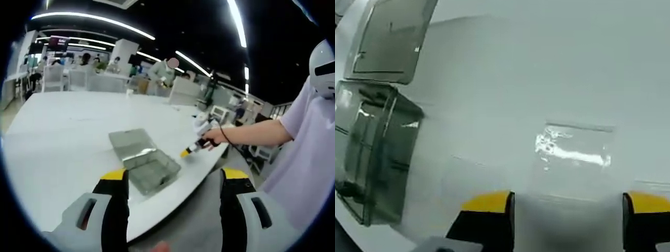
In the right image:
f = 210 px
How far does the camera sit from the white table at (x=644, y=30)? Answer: Depth: 0.135 meters.
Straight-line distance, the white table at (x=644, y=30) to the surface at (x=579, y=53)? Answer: It comes to 0.067 meters.
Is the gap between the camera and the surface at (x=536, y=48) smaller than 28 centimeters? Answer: yep
